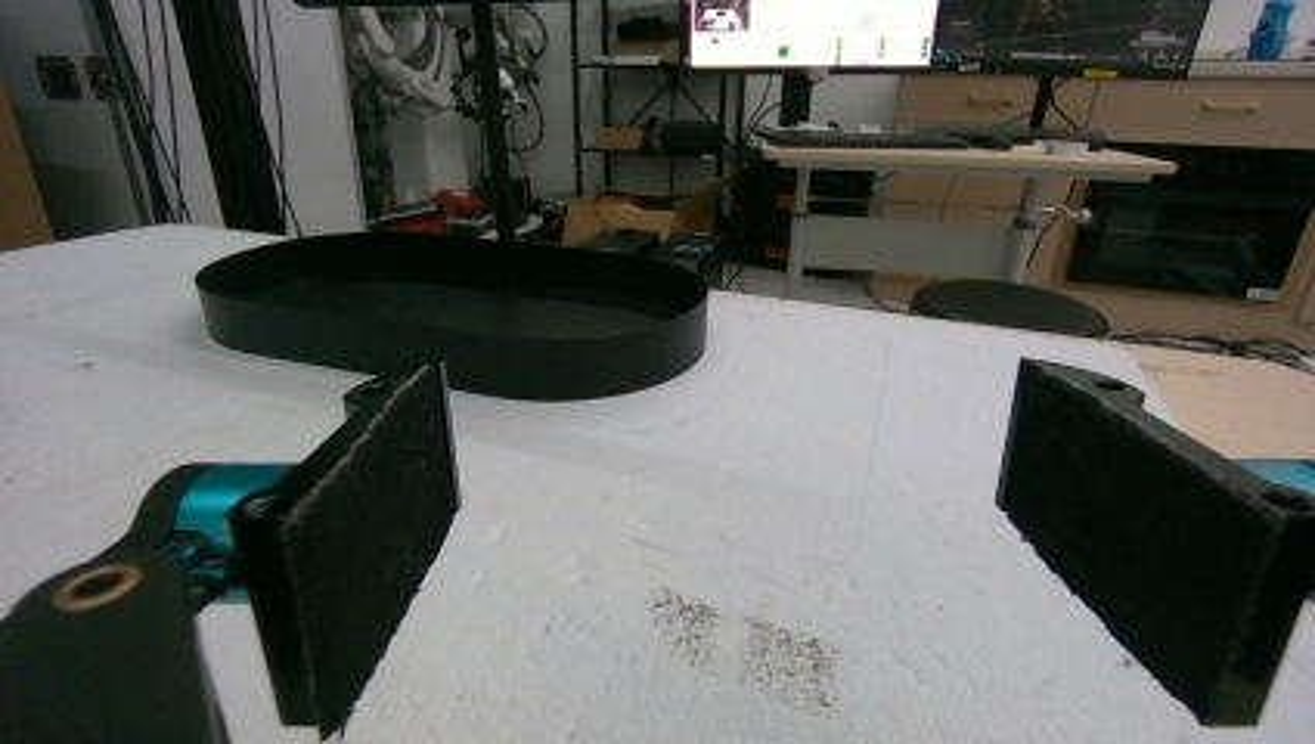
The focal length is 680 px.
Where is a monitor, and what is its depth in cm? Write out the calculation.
Position in the image: (811, 32)
Opposite edges: (686, 35), (931, 35)
Apparent span = 931 - 686 = 245 px
Physical span: about 58.8 cm
Distance = focal length * physical span / apparent span = 680 * 58.8 / 245 = 163.2 cm
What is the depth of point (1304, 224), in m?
2.086
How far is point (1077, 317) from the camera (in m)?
1.129
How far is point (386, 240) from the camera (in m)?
0.469
